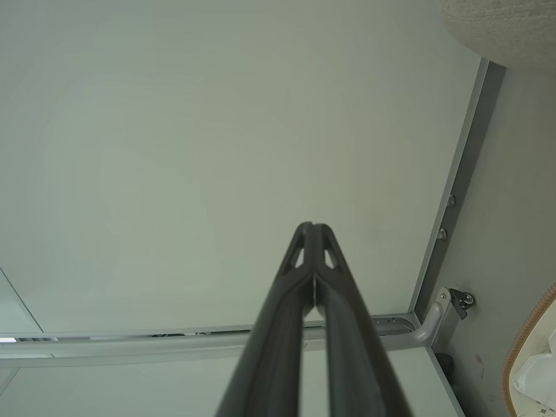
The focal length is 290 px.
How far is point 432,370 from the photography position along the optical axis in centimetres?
70.6

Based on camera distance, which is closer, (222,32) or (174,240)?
(222,32)

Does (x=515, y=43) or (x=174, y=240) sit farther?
(x=174, y=240)

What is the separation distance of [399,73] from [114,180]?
25.56 inches

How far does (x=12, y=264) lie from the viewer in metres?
0.77

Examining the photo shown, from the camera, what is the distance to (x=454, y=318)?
29.89 inches

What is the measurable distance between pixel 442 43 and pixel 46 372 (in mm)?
1232

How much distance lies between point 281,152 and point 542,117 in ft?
1.67

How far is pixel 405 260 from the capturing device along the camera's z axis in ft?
2.57

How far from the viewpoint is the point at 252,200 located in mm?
687

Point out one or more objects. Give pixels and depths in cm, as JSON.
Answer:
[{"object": "basket", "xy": [541, 315], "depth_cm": 33.8}]

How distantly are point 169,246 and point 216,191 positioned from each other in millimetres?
205

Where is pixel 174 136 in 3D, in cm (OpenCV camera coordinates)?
(-21.6, -15.0, 61.2)

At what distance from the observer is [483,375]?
0.64 metres

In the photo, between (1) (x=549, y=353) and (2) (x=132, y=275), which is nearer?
(1) (x=549, y=353)

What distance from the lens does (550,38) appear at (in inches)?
6.53

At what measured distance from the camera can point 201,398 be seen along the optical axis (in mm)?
699

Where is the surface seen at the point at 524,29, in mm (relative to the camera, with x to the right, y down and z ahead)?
(177, -130, 181)
